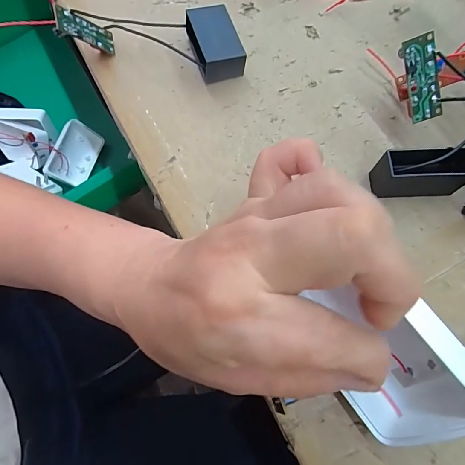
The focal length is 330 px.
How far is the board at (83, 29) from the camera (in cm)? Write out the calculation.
Edge pixels: (54, 18), (113, 44)
Physical span ≈ 4.4 cm
Span in pixels = sqrt((113 - 54)^2 + (44 - 18)^2) = 64 px
Distance from the camera = focal length * physical span / span in pixels = 330 * 4.4 / 64 = 22.7 cm
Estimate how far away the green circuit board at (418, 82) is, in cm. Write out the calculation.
Edge pixels: (416, 36), (426, 120)
Physical span ≈ 4.7 cm
Span in pixels = sqrt((426 - 416)^2 + (120 - 36)^2) = 85 px
Distance from the camera = focal length * physical span / span in pixels = 330 * 4.7 / 85 = 18.2 cm
